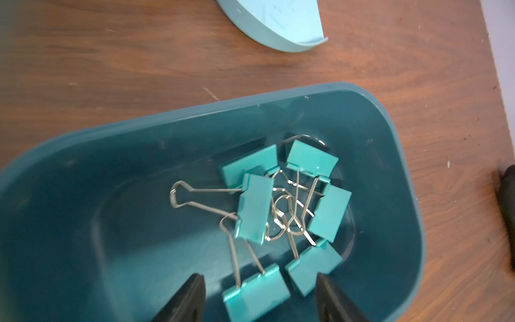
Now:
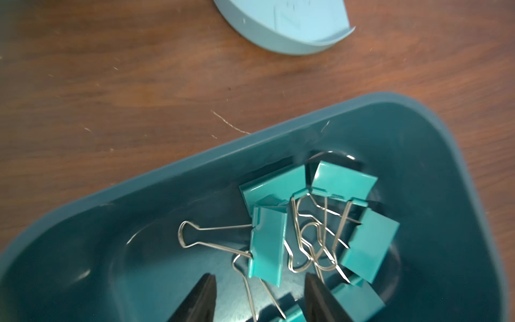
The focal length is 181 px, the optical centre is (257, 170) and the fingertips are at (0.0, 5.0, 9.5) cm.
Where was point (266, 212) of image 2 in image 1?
[255, 178]
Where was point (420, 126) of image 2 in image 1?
[372, 114]
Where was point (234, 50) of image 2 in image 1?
[226, 36]
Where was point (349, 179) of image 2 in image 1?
[317, 157]
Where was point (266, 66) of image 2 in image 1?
[254, 55]
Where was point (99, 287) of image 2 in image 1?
[82, 238]
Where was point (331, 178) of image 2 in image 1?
[303, 156]
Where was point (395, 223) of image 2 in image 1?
[349, 193]
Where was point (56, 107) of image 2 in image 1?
[40, 56]
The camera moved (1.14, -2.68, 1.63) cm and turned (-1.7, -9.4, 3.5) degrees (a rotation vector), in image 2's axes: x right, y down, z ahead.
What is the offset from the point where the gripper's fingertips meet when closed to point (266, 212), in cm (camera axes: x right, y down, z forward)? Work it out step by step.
Match in image 1: (255, 178)
Lens distortion: small
Corrected for the turn = (255, 178) rotated by (1.7, 9.4, -3.5) degrees = (285, 172)
Shift in y = 172 - 212 = -40 px
Pixels from centre = 172 - 170 = 2 px
Depth = (focal length · move down - pixels from centre · move ahead) / shift = (181 · (-2.68) - 2 · 1.63) / (-40) = (-485.08 - 3.26) / (-40) = -488.34 / (-40) = 12.2 cm
Right of the camera = (x - centre x) · depth / focal length = (266 - 257) · 12.2 / 181 = 0.6 cm
Down from the camera = (y - centre y) · depth / focal length = (212 - 170) · 12.2 / 181 = 2.8 cm
From the fingertips = (right, down, depth) - fingertips = (0.6, 2.8, 12.2) - (0.0, 5.0, 9.5) = (0.6, -2.2, 2.7) cm
Would the fingertips close on that exact spot? no
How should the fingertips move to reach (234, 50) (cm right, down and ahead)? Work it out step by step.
Match in image 1: (226, 36)
Lens distortion: small, but non-square pixels can throw off triangulation
Depth ≈ 15.5 cm
Right of the camera ≈ -2.0 cm
Down from the camera ≈ -9.7 cm
From the fingertips = (right, down, depth) - fingertips = (-2.0, -9.7, 15.5) - (0.0, 5.0, 9.5) = (-2.0, -14.7, 6.0) cm
Would the fingertips close on that exact spot? no
